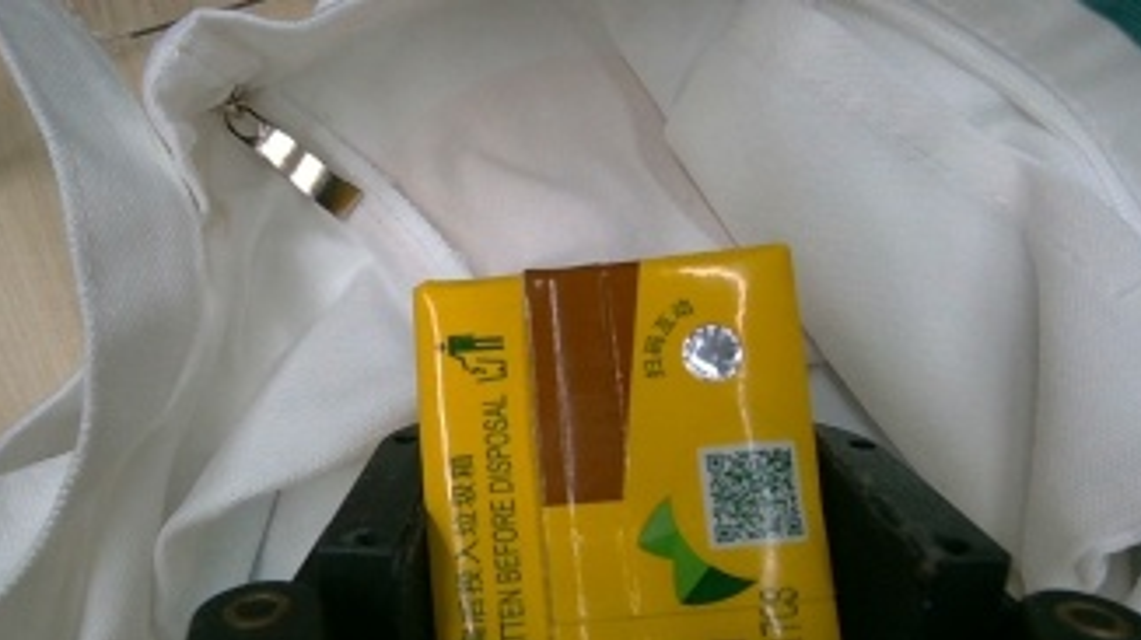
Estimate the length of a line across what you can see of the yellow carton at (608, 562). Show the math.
Physical size ~ 3.3 cm
Edges: (436, 581), (823, 540)
Apparent size = sqrt((823 - 436)**2 + (581 - 540)**2) = 389 px
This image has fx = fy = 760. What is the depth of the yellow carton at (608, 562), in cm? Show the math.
Distance from the camera = focal length * physical size / apparent size = 760 * 3.3 / 389 = 6.4 cm
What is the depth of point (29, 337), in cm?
18.4
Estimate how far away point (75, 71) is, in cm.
13.9
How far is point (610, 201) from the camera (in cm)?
18.4
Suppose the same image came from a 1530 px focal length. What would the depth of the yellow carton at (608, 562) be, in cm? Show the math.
Distance from the camera = focal length * physical size / apparent size = 1530 * 3.3 / 389 = 13.0 cm
